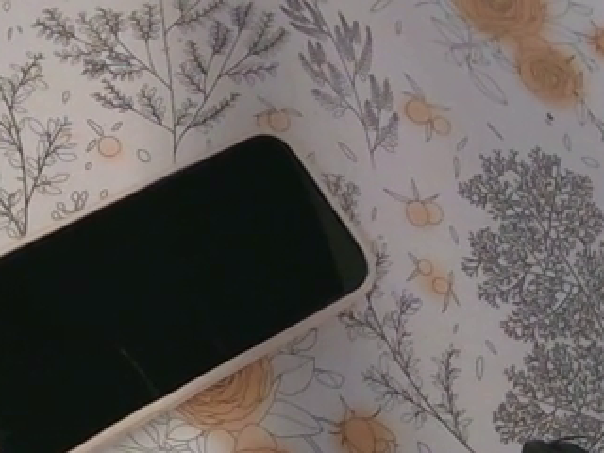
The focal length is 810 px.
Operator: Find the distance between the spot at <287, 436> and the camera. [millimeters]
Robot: 282 millimetres
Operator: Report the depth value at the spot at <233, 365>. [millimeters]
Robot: 274 millimetres
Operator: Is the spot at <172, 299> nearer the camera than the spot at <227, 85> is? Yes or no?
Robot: yes
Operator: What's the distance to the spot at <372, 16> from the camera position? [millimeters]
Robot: 365 millimetres
